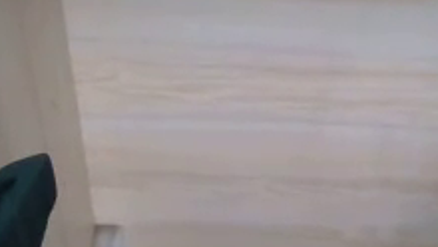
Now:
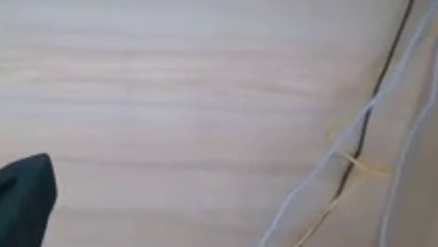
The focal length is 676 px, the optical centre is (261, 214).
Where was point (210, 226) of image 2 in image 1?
[364, 242]
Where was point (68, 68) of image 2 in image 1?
[265, 88]
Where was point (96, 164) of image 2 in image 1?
[268, 182]
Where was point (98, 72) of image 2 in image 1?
[294, 92]
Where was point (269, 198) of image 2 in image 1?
[430, 215]
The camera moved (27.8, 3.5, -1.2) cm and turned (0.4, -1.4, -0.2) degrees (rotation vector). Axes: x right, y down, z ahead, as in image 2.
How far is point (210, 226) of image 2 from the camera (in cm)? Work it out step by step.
In image 1: (364, 242)
Lens distortion: small
Without the rotation = (364, 242) rotated by (-0.4, 1.4, 0.2) degrees = (381, 247)
Parallax in x = 381 − 210 = 171 px
Pixels from centre = 381 − 261 = 120 px
Depth = (focal length × move right − pixels from centre × move ahead) ÷ parallax = (676 × 27.8 − 120 × (-1.2)) ÷ 171 = (18792.8 − (-144)) ÷ 171 = 18936.8 ÷ 171 = 110.7 cm
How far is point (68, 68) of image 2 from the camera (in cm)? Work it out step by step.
In image 1: (265, 88)
Lens distortion: small
Without the rotation = (265, 88) rotated by (-0.4, 1.4, 0.2) degrees = (282, 93)
Parallax in x = 282 − 68 = 214 px
Pixels from centre = 282 − 261 = 21 px
Depth = (focal length × move right − pixels from centre × move ahead) ÷ parallax = (676 × 27.8 − 21 × (-1.2)) ÷ 214 = (18792.8 − (-25.2)) ÷ 214 = 18818 ÷ 214 = 87.9 cm
